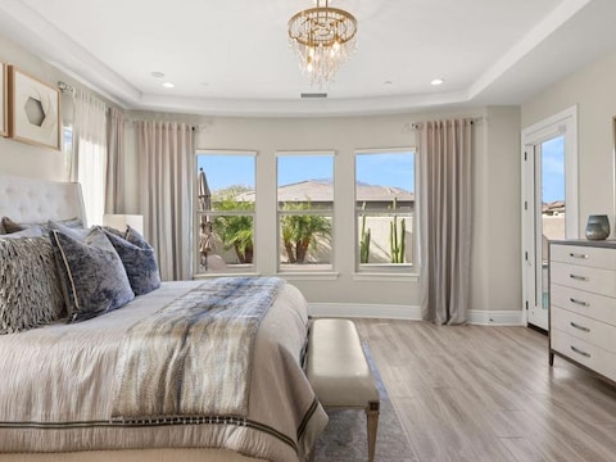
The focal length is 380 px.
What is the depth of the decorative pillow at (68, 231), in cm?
231.2
